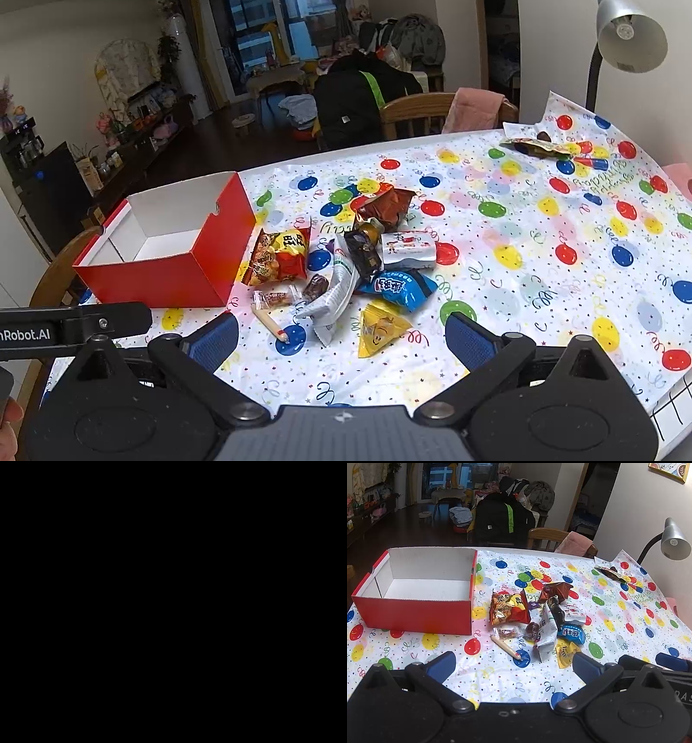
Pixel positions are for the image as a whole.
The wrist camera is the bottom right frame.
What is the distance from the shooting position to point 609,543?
3.717 ft

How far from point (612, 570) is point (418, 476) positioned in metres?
4.942

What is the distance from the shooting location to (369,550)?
1786mm

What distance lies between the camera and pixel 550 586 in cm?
49.4

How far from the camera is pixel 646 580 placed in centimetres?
69.3

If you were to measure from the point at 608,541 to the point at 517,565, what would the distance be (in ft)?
2.924

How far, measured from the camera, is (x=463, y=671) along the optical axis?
1.021 ft

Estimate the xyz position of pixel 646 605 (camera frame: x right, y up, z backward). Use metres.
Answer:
(0.545, -0.002, -0.626)

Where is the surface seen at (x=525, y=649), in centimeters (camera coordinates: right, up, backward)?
(1.3, -10.0, -38.2)

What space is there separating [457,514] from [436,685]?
8.885ft

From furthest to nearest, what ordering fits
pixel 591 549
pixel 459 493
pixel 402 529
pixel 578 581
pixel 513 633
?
pixel 459 493
pixel 402 529
pixel 591 549
pixel 578 581
pixel 513 633

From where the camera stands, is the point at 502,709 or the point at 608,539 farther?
the point at 608,539

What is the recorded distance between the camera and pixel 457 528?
7.625ft

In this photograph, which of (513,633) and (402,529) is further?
(402,529)

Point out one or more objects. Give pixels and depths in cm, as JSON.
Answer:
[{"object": "red box", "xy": [418, 615], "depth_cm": 31.4}, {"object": "thin stick snack", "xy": [507, 647], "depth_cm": 36.6}]

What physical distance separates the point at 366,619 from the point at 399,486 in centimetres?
455.6

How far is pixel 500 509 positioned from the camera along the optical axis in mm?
1756

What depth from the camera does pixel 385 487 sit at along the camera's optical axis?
8.050 ft
